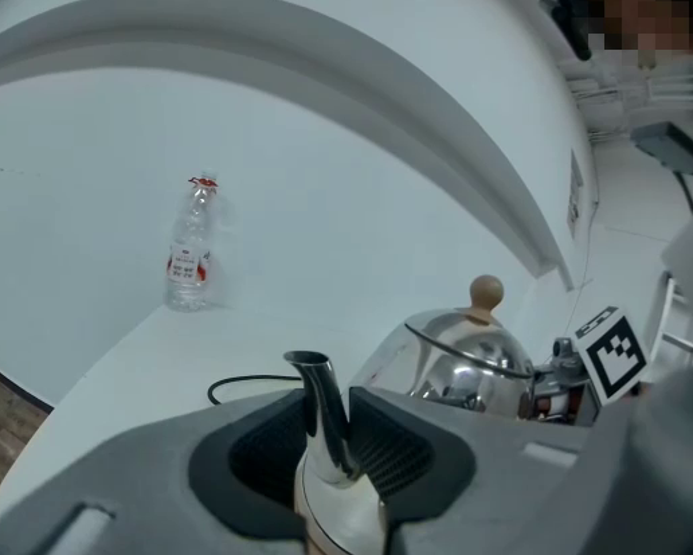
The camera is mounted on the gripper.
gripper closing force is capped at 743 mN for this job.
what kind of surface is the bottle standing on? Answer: it's standing on a smooth, plain white surface.
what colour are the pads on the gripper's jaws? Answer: the gripper's pads are black.
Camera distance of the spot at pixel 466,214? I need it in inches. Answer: 28.6 inches
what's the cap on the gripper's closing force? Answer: 743 mN
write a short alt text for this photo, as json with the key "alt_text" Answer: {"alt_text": "a wrist camera view of a gripper around a shiny metal spout, with a clear plastic bottle and a polished metal kettle nearby"}
